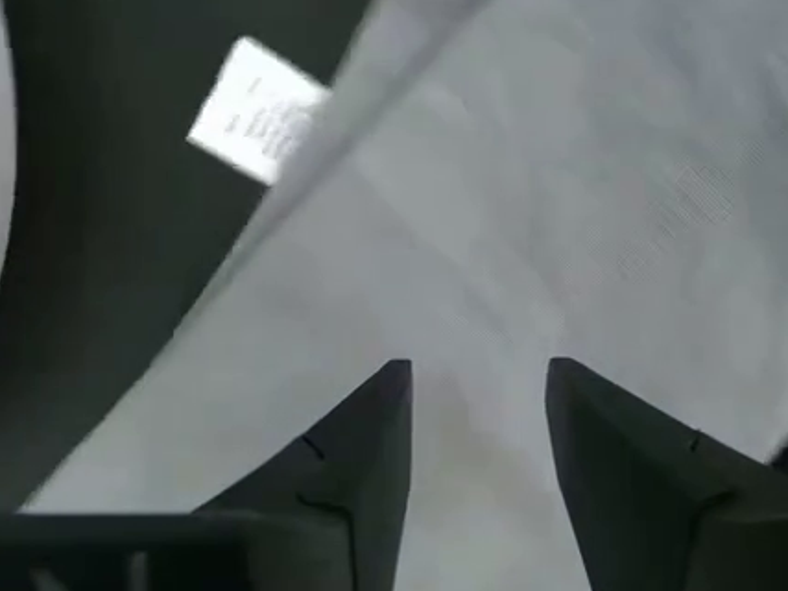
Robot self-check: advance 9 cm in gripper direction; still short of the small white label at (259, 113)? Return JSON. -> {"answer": false}
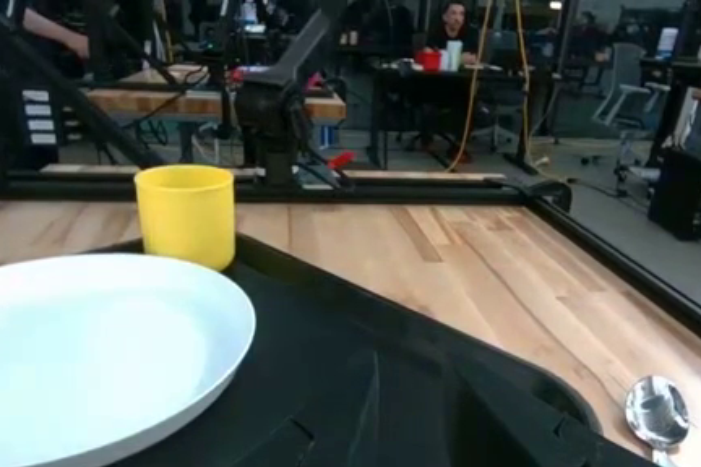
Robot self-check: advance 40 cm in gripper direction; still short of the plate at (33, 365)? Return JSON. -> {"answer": false}
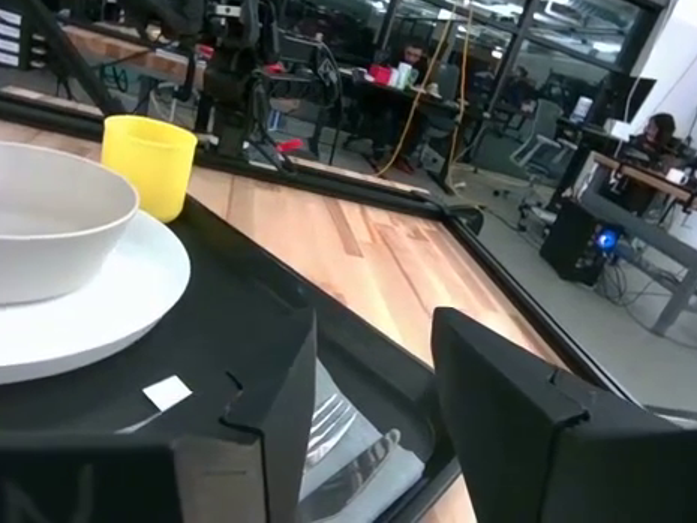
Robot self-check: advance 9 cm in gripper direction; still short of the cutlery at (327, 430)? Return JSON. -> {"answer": true}
